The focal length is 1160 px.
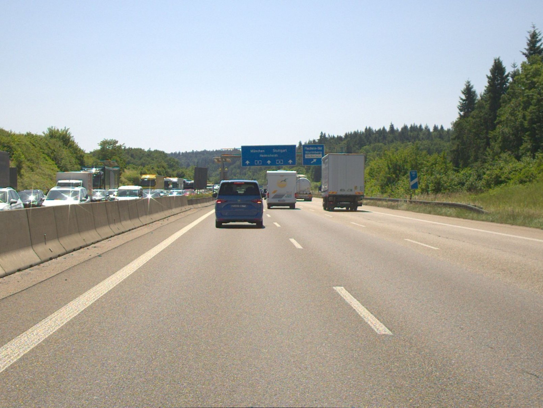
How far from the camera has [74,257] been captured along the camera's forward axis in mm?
25240

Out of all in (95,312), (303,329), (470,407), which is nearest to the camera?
(470,407)

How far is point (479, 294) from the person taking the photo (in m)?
16.9

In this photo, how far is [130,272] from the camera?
67.6ft

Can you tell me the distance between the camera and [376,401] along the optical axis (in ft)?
27.3

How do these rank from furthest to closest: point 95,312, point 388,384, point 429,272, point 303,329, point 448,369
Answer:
point 429,272, point 95,312, point 303,329, point 448,369, point 388,384

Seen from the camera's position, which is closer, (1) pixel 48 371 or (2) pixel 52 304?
(1) pixel 48 371

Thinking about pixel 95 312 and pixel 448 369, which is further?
pixel 95 312

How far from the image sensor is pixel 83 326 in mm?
12722

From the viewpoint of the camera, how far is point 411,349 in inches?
440

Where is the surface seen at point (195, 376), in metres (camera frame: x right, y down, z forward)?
(-0.62, 1.39, 9.41)

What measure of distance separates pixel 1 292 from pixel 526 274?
923cm

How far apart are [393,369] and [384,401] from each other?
1.55 m

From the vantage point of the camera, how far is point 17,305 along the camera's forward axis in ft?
48.9

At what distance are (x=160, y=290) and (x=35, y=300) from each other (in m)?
2.18

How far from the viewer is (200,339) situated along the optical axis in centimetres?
1163

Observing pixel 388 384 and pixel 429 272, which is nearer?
pixel 388 384

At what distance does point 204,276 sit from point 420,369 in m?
10.3

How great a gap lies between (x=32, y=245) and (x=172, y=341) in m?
12.0

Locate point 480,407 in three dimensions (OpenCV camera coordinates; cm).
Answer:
(146, 141, 816)

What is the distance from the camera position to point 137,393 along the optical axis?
8637 mm

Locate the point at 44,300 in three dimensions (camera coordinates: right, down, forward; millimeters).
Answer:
(-3058, 1283, 15628)

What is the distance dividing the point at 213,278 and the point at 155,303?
169 inches
